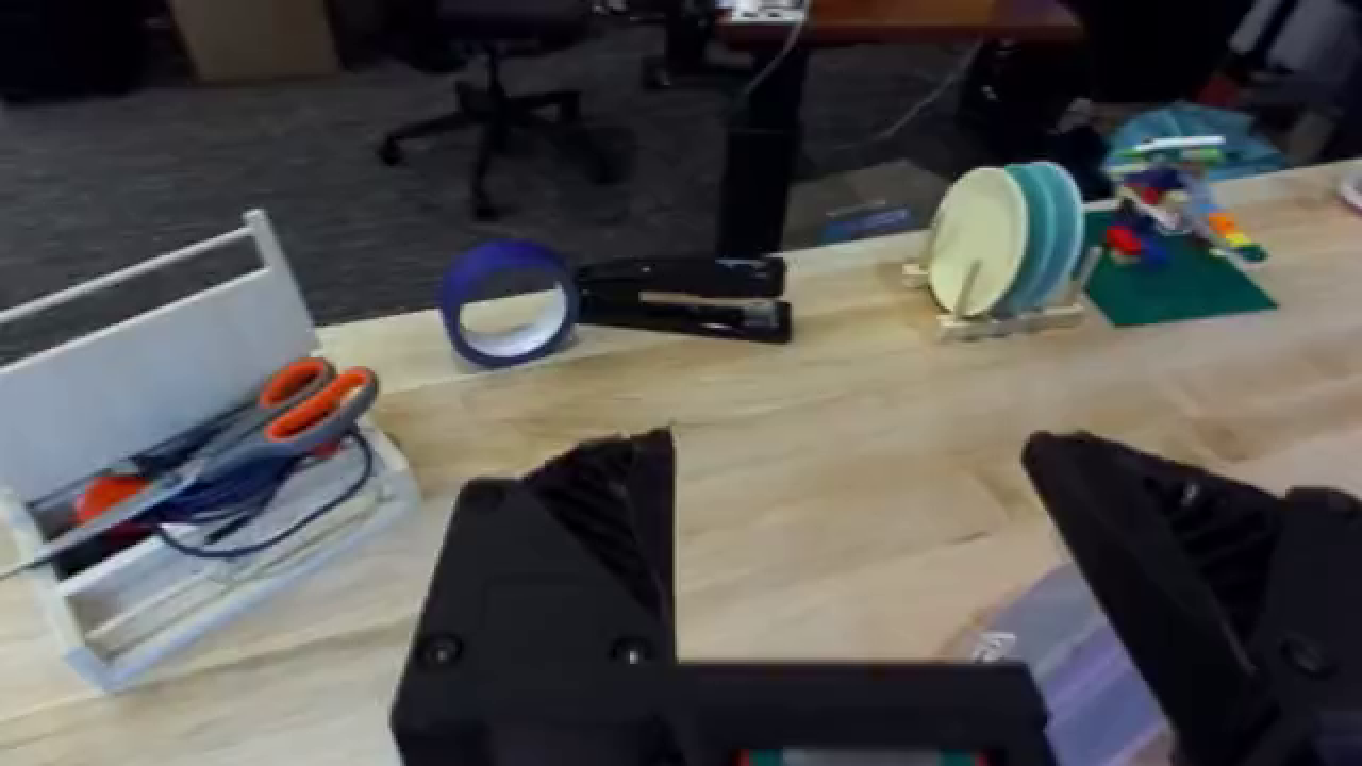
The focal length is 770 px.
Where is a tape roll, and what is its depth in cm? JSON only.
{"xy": [494, 350], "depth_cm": 57.8}
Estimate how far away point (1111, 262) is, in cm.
70.7
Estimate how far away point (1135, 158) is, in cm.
67.1
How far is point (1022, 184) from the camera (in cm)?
57.3
